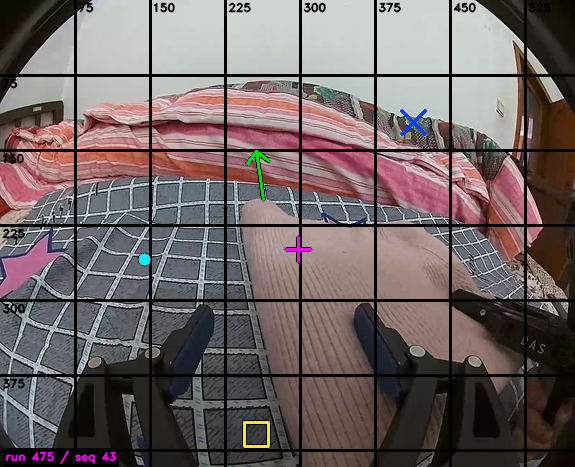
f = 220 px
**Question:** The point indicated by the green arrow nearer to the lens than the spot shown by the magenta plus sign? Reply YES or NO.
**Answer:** NO

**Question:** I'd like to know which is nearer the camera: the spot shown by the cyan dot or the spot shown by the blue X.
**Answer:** the spot shown by the cyan dot

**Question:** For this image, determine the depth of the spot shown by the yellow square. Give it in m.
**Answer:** 0.084 m

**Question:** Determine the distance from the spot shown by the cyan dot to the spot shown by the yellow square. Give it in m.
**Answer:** 0.196 m

